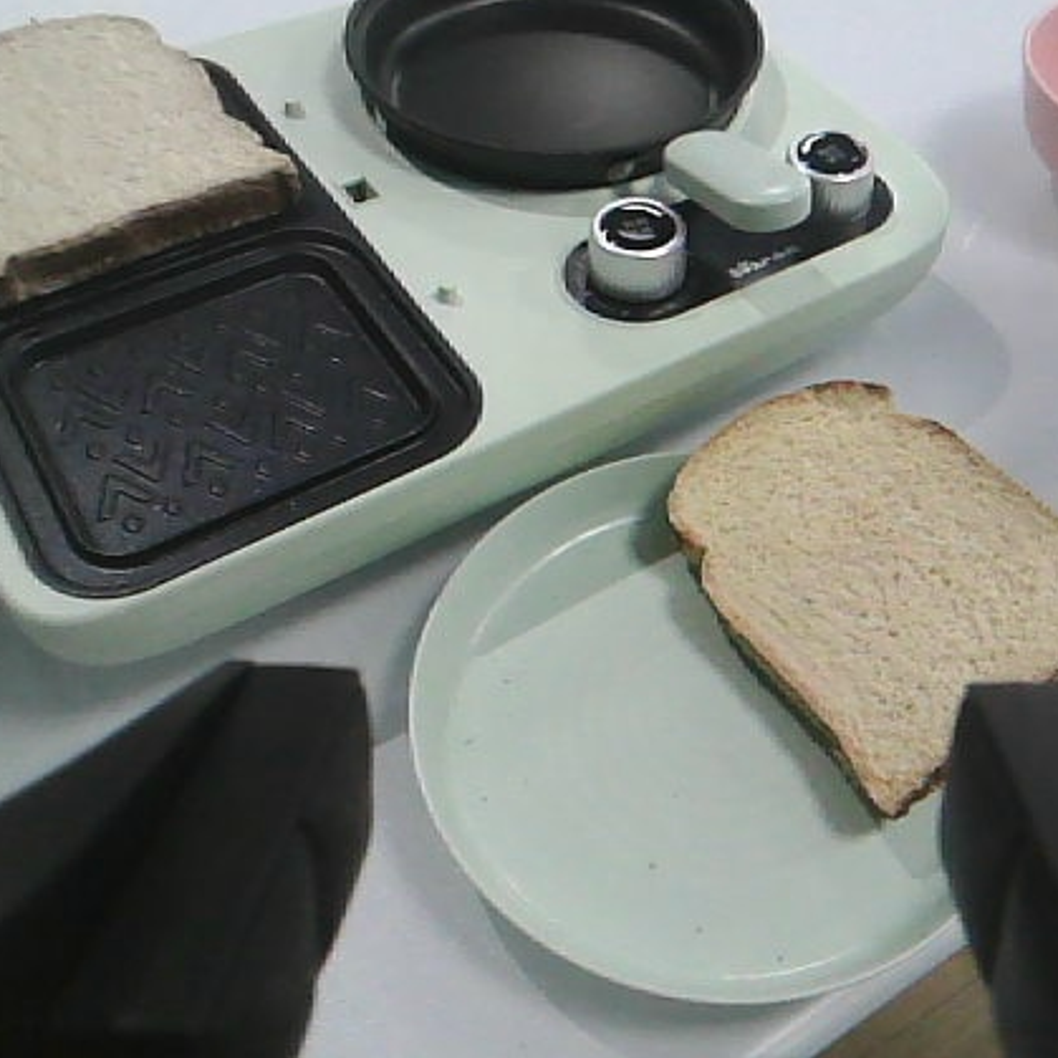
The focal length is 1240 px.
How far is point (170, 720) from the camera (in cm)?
9.8
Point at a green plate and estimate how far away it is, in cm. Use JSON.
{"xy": [622, 786], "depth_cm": 36.9}
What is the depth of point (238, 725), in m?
0.10
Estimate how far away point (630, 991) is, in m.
0.33
